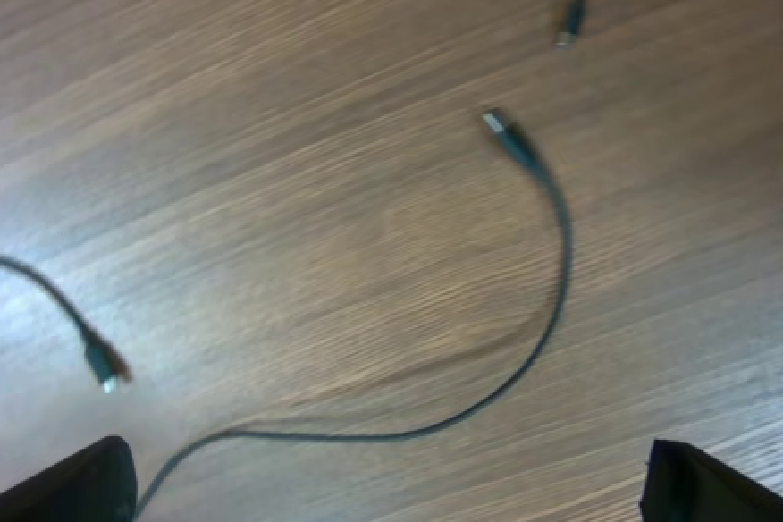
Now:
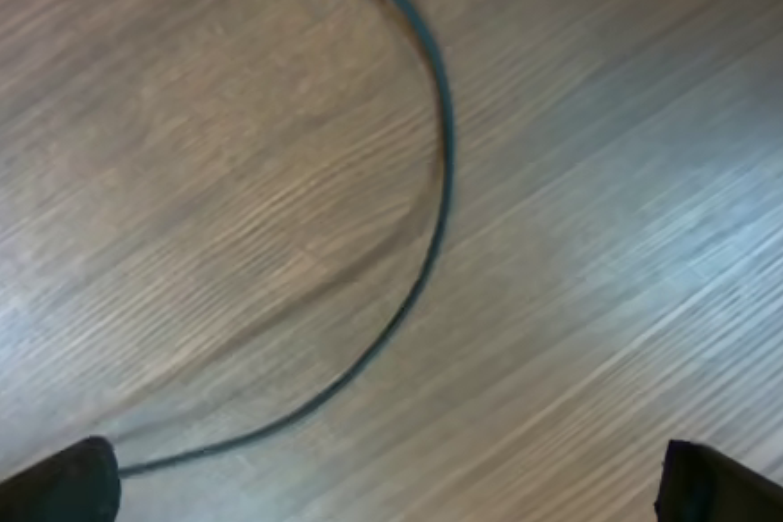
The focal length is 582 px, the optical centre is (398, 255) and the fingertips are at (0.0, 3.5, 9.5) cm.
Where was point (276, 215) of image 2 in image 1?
[441, 302]
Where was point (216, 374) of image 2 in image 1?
[378, 394]
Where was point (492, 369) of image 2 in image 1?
[563, 447]
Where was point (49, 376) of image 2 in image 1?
[282, 366]
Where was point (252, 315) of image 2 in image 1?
[410, 362]
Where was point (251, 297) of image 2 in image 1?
[412, 350]
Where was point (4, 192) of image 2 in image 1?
[294, 251]
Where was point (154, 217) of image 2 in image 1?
[370, 285]
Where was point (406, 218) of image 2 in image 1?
[524, 324]
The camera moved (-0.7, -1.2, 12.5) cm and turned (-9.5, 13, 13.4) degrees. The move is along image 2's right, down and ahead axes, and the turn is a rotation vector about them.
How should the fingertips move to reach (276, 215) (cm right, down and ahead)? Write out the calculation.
Match in image 1: (441, 302)
Lens distortion: small
Corrected for the turn = (441, 302) rotated by (9.5, -13, -13.4) degrees = (308, 210)
Shift in x = 308 - 276 = 32 px
Pixels from centre = 308 - 398 = -90 px
Depth = (focal length * move right - pixels from centre * move ahead) / shift = (582 * (-0.7) - (-90) * 12.5) / 32 = (-407.4 - (-1125)) / 32 = 717.6 / 32 = 22.4 cm
Right of the camera = (x - centre x) * depth / focal length = (276 - 398) * 22.4 / 582 = -4.7 cm
Down from the camera = (y - centre y) * depth / focal length = (215 - 255) * 22.4 / 582 = -1.5 cm
From the fingertips = (right, down, depth) - fingertips = (-4.7, -1.5, 22.4) - (0.0, 3.5, 9.5) = (-4.7, -5.0, 12.9) cm
Between the fingers? no
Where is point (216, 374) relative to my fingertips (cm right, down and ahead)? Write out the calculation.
Match in image 1: (378, 394)
Lens distortion: small
Corrected for the turn = (378, 394) rotated by (9.5, -13, -13.4) degrees = (268, 314)
Shift in y = 314 - 374 = -60 px
Pixels from centre = 314 - 255 = 59 px
Depth = (focal length * move down - pixels from centre * move ahead) / shift = (582 * (-1.2) - 59 * 12.5) / (-60) = (-698.4 - 737.5) / (-60) = -1435.9 / (-60) = 23.9 cm
Right of the camera = (x - centre x) * depth / focal length = (216 - 398) * 23.9 / 582 = -7.5 cm
Down from the camera = (y - centre y) * depth / focal length = (374 - 255) * 23.9 / 582 = 4.9 cm
From the fingertips = (right, down, depth) - fingertips = (-7.5, 4.9, 23.9) - (0.0, 3.5, 9.5) = (-7.5, 1.4, 14.4) cm
Between the fingers? no
